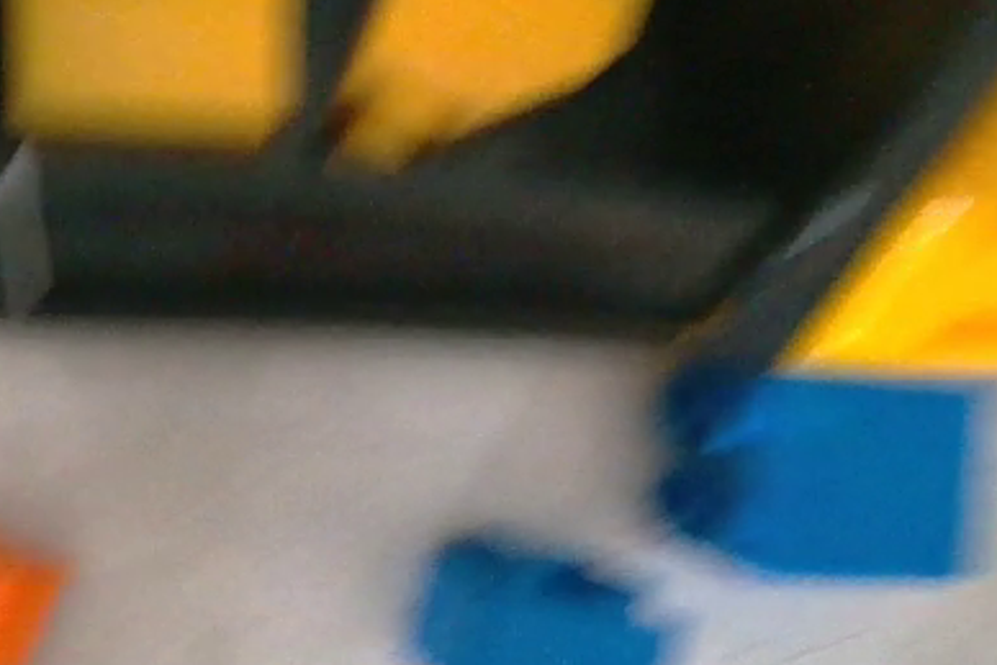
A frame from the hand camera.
Operator: In which horizontal direction must the studs-up blue brick at (836, 478) be translated to be centred in the frame?
Robot: left
Operator: Is the studs-up blue brick at (836, 478) too wide for fingers limited to a 1 cm opening?
Robot: yes
